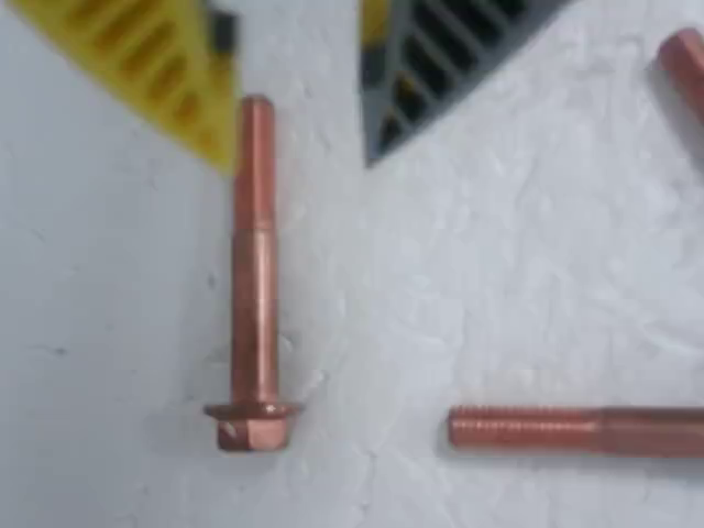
(1) i need the depth for the point at [197, 340]
A rough figure will do.
Solution: 203 mm
(2) Tell me the distance from the camera to the point at [116, 393]. A rough figure will do.
Solution: 200 mm
(3) What's the spatial distance between the point at [62, 286] and the point at [234, 495]? A rough figure will do.
Solution: 108 mm
(4) In this picture, how far from the camera is the point at [132, 405]? A rough figure will do.
Solution: 200 mm
(5) What distance separates the point at [85, 255] from the point at [116, 393]? A rough figure will do.
Solution: 56 mm
(6) Give me the direct distance from the point at [185, 504] to the point at [132, 405]. A rough figure will do.
Solution: 45 mm
